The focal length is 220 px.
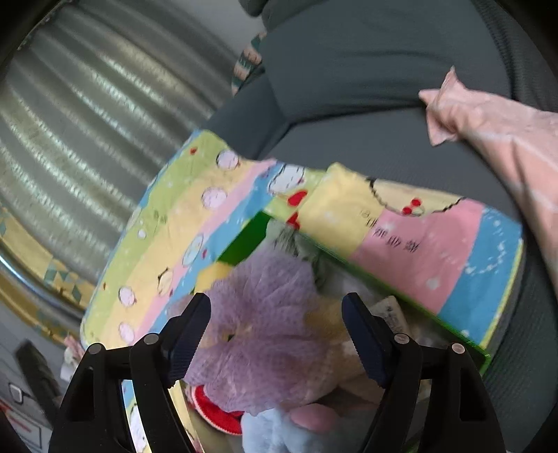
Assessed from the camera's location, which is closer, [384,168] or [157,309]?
[384,168]

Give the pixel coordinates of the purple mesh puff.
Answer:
(258, 321)

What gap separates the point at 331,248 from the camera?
266 mm

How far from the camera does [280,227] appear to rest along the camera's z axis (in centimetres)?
20.7

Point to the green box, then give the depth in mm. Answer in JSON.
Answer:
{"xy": [244, 244], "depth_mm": 271}

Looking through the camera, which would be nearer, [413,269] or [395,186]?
[413,269]

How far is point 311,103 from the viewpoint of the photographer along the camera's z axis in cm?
50.1

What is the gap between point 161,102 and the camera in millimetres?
819

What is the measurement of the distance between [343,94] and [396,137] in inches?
7.60

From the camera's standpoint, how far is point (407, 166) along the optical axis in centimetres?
26.1

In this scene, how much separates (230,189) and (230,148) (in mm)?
138

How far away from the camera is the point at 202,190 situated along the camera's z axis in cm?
60.7

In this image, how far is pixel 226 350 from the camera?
4.81 inches

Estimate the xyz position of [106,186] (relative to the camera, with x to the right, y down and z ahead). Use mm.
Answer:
(-831, -253, 780)

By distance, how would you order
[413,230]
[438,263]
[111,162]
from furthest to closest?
[111,162] > [413,230] > [438,263]

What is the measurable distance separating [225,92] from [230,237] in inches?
39.32

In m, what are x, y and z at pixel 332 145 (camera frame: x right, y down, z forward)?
(0.122, -0.205, 0.430)

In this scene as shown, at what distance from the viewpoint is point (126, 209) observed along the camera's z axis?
0.87 meters

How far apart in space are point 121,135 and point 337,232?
1.09 meters
